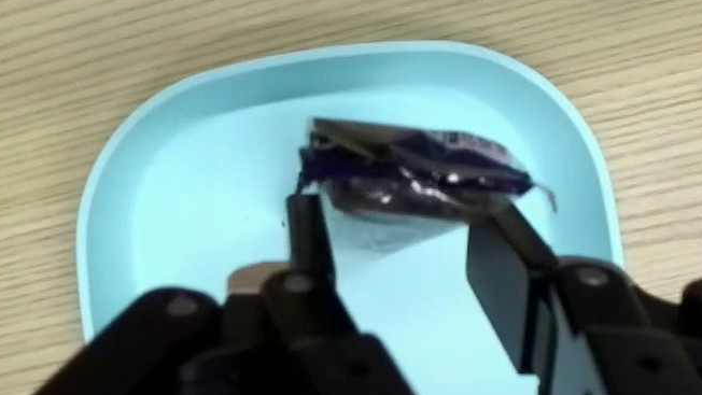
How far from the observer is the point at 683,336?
126 millimetres

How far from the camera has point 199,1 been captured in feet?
0.937

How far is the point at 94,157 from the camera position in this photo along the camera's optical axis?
0.291m

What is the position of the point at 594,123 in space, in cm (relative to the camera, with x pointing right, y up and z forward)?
(9.0, 2.8, 31.0)

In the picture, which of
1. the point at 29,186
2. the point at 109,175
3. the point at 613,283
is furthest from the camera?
the point at 29,186

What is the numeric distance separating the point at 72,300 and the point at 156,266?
0.039 meters

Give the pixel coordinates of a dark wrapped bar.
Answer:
[420,174]

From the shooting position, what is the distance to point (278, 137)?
293 millimetres

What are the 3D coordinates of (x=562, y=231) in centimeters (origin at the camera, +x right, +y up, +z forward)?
(7.6, -1.2, 30.0)

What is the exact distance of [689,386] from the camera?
0.326ft

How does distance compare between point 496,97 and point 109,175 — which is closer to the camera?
point 109,175

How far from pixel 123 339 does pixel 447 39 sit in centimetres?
21.5

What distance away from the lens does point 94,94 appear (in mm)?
287

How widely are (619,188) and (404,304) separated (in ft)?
0.303

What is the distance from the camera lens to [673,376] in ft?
0.331

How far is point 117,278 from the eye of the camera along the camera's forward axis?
0.282 metres

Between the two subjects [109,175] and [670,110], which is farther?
[670,110]

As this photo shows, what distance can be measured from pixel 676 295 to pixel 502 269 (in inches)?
7.84
